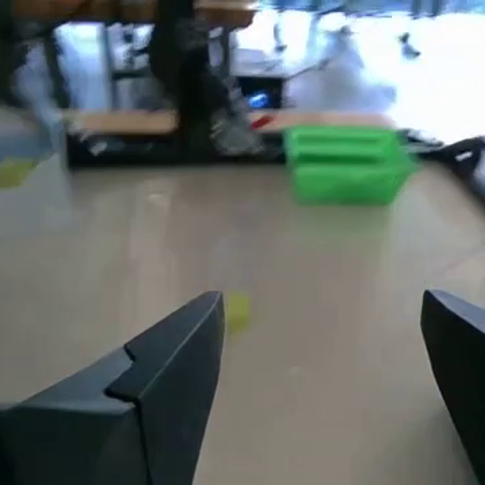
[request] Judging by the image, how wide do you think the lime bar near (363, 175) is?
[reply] 15.0 cm
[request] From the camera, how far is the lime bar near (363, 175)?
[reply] 51.8 cm
